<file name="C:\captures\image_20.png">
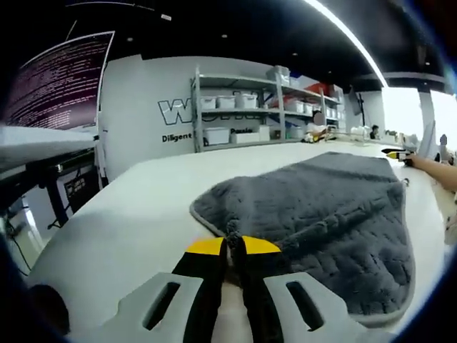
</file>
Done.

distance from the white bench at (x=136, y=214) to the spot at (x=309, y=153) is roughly 0.72 meters
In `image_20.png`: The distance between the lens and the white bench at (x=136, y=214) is 0.21 meters.
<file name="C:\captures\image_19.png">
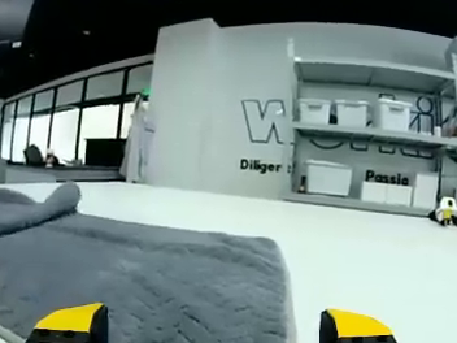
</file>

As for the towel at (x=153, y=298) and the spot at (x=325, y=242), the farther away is the spot at (x=325, y=242).
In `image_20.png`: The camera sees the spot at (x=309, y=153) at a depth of 0.66 meters.
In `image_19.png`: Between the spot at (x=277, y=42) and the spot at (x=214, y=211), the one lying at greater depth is the spot at (x=277, y=42).
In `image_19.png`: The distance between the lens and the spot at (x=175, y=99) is 3.00 meters.
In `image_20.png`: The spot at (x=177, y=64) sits 2.22 meters from the camera.
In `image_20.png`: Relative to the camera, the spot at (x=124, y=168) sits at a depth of 2.11 meters.
